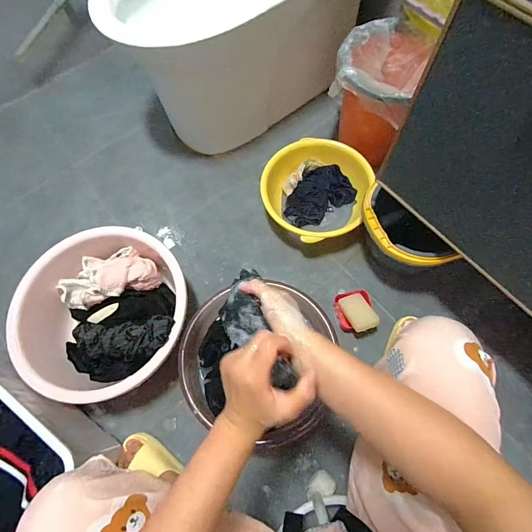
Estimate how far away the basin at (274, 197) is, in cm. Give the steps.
Opposite edges: (259, 181), (374, 180)
True span ~ 32.4 cm
Span in pixels = sqrt((374 - 259)**2 + (181 - 180)**2) = 115 px
Focal length ~ 330 px
Distance from the camera = focal length * true span / span in pixels = 330 * 32.4 / 115 = 93.0 cm
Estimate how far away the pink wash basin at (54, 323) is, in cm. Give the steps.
Opposite edges: (6, 315), (185, 315)
True span ~ 42.3 cm
Span in pixels = 185 - 6 = 179 px
Distance from the camera = focal length * true span / span in pixels = 330 * 42.3 / 179 = 78.0 cm
